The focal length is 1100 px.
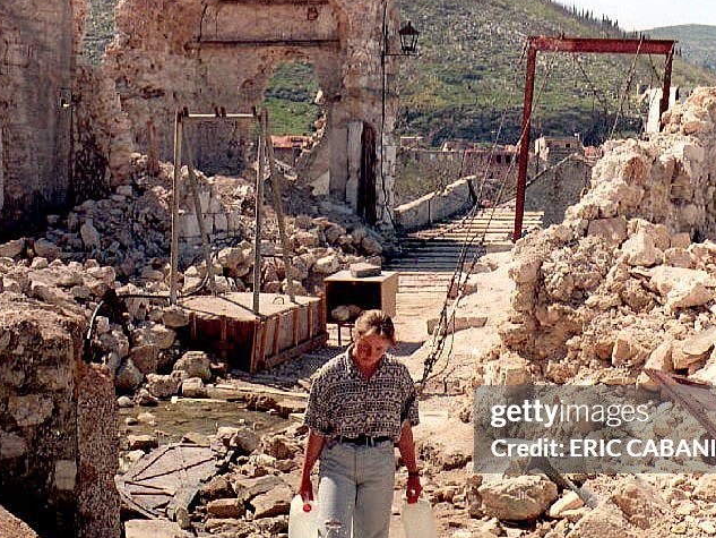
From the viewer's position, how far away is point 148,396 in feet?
34.0

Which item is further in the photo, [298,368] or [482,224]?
[482,224]

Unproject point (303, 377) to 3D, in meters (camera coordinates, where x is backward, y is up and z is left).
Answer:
(-11.40, -1.13, 0.56)

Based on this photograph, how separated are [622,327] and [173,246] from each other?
19.1 feet

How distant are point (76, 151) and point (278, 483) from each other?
1022 cm

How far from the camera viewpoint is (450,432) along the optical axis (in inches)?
316

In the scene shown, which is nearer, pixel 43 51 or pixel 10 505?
pixel 10 505

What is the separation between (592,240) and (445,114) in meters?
37.8

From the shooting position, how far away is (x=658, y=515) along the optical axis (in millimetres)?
5178

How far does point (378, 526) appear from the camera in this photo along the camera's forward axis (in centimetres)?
499

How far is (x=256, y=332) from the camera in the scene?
11475 millimetres

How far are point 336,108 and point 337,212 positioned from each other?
2.22 meters

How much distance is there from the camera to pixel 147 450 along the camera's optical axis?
28.2ft

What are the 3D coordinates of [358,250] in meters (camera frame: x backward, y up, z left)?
(-18.89, 0.31, 0.00)

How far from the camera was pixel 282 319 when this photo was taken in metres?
12.1

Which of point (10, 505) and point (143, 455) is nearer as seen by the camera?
point (10, 505)

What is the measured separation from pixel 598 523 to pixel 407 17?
169 ft

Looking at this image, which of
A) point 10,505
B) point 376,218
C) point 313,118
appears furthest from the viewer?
point 313,118

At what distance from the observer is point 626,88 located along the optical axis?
36.1 feet

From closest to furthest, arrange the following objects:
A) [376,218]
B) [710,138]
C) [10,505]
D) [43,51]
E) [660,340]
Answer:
[10,505]
[660,340]
[710,138]
[43,51]
[376,218]

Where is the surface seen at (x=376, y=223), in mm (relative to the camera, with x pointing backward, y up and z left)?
(-20672, 846, -339)

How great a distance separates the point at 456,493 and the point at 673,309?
6.71ft

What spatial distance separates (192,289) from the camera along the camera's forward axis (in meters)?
13.3
